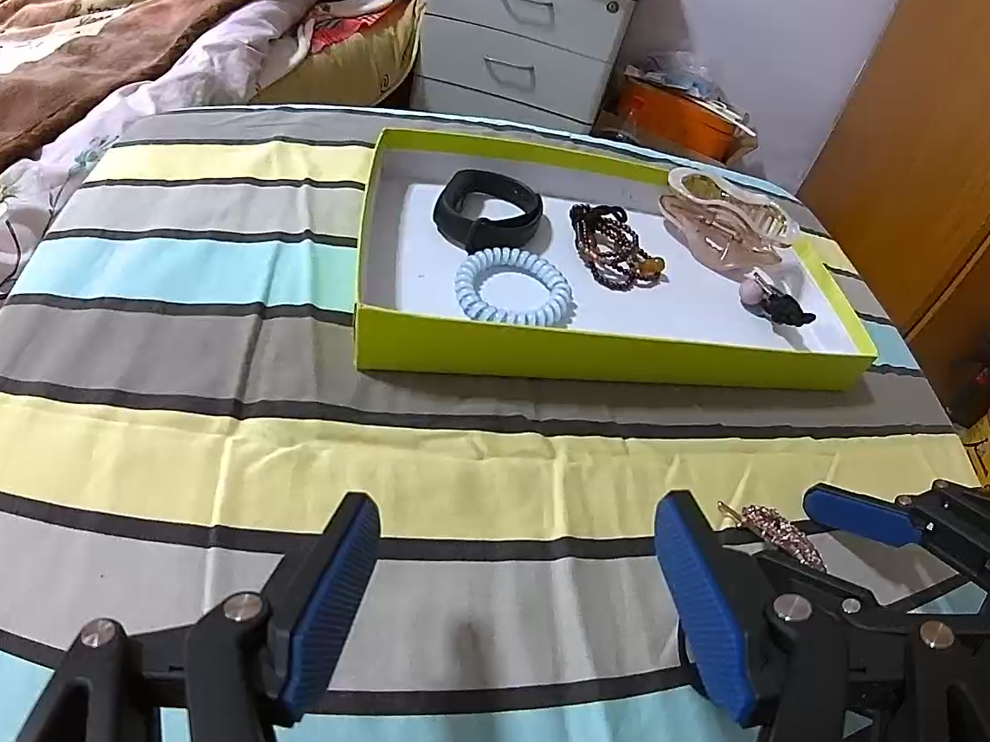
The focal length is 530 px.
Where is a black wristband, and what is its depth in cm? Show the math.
Location: (481, 233)
Edge pixels: (442, 191), (532, 235)
Apparent span = √((532 − 442)² + (235 − 191)²) = 100 px
Physical span ≈ 5.2 cm
Distance from the camera = focal length × physical span / apparent span = 530 × 5.2 / 100 = 27.6 cm
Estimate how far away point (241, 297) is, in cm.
21.4
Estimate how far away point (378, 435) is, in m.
0.190
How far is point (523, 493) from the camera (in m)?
0.190
